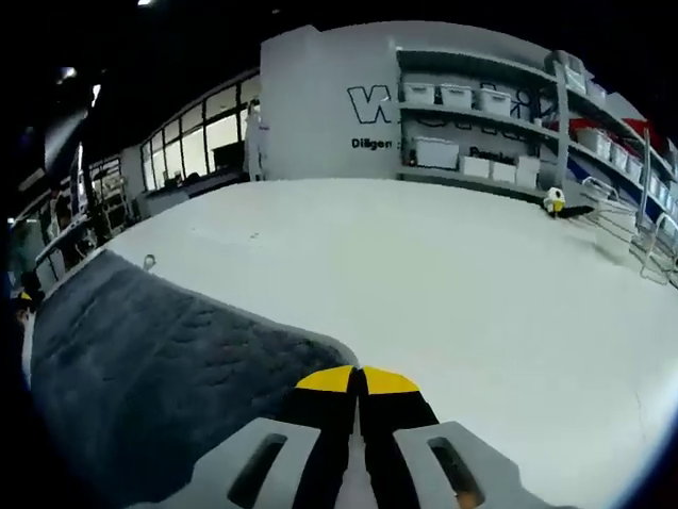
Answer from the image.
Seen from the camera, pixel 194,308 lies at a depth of 7.1 inches.
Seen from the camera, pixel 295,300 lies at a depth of 7.7 inches.
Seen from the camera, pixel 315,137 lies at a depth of 92.3 inches.
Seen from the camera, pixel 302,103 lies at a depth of 85.6 inches.
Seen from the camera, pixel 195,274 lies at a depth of 9.7 inches.
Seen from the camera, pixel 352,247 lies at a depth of 11.4 inches.
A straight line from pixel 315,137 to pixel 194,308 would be 101.6 inches long.
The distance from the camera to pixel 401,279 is 8.6 inches.
